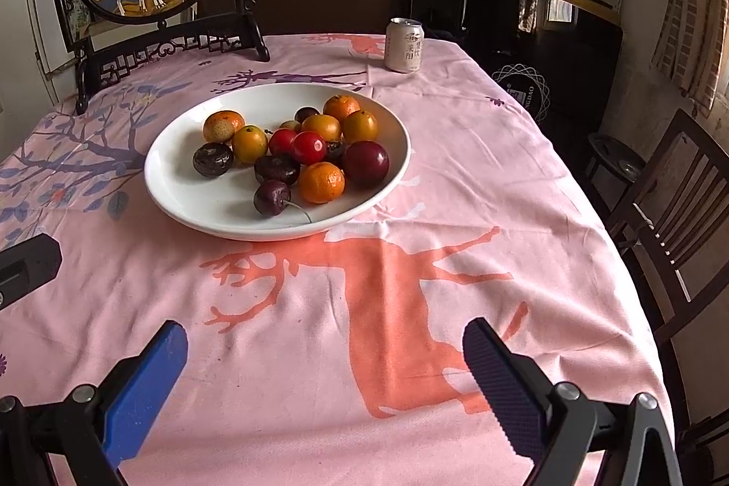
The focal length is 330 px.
Question: The can or the mandarin: which one is nearer the camera? Format: JSON
Answer: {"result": "mandarin"}

Question: Find the depth of the dark red plum. [inches] Format: JSON
Answer: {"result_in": 11}

Question: Where along the depth axis is the dark cherry, counting from the camera in inches? Format: JSON
Answer: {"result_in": 10}

